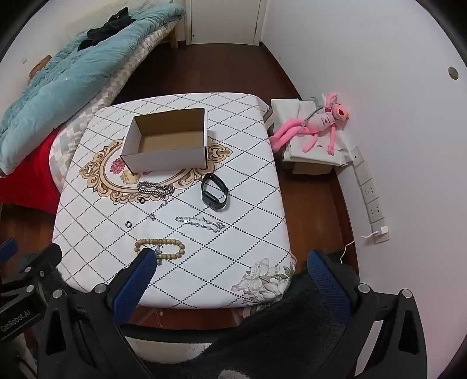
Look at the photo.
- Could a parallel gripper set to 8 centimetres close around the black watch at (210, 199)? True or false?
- true
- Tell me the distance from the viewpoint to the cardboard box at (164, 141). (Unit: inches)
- Close to 15.3 inches.
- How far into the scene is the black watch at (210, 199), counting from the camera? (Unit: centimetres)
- Roughly 31.2 centimetres from the viewpoint.
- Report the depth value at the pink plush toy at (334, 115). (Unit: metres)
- Looks like 0.653 metres.
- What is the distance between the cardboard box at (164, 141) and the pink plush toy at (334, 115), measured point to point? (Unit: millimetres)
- I'd say 718 millimetres.
